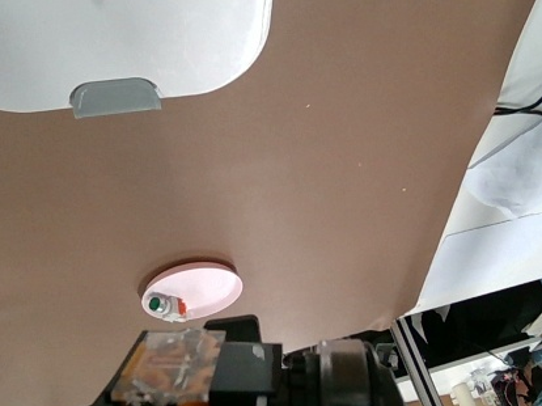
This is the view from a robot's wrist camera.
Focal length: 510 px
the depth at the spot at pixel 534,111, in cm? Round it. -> 78 centimeters
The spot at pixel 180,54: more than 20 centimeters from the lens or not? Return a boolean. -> True
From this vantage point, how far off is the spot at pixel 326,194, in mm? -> 802 millimeters
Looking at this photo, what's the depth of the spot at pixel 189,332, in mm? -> 145 millimeters
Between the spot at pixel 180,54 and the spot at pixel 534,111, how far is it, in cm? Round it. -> 63 centimeters
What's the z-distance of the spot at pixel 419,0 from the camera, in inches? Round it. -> 22 inches
